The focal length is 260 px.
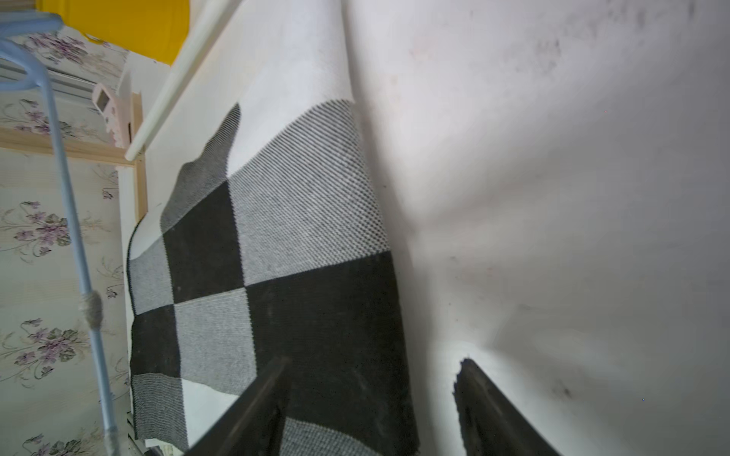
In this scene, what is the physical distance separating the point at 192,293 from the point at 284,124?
0.192 meters

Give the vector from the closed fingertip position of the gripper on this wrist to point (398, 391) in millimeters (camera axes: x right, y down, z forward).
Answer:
(13, 15, 15)

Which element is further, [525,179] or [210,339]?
[210,339]

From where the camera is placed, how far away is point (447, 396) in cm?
11.7

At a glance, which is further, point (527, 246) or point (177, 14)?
point (177, 14)

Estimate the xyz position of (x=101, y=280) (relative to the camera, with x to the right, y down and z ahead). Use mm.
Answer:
(-635, 119, 608)

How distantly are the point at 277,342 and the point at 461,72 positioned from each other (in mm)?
170

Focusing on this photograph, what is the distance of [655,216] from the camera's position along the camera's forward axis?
0.251ft

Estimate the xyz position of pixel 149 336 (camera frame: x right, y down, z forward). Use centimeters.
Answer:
(-28.8, 13.5, 33.7)

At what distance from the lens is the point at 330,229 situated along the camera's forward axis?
0.133 m

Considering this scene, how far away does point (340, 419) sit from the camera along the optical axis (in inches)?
5.02

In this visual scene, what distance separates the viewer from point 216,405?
0.216 metres

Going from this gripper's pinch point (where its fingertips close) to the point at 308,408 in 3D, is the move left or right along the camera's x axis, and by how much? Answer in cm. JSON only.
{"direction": "left", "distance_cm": 3.3}

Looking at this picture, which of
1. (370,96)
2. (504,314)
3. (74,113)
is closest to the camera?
(504,314)

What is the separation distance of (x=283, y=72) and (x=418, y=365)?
0.171 m

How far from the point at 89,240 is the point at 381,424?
0.832 meters

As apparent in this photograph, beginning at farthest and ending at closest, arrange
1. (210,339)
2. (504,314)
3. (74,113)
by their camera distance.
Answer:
(74,113) → (210,339) → (504,314)

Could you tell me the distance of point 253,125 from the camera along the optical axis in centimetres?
17.5

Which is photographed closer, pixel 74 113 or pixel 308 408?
pixel 308 408

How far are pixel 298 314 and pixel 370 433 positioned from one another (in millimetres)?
66

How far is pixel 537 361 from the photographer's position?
0.095 meters

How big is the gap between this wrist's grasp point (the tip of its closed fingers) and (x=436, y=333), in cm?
4.0

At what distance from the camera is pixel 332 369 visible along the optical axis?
13.2 centimetres

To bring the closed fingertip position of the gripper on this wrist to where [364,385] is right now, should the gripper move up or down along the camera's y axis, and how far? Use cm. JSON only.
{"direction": "down", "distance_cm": 1.8}

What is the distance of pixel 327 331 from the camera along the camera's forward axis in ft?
0.439

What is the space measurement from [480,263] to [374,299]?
0.158 ft

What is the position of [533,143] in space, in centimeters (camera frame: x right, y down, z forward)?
(6.1, -2.9, 9.4)
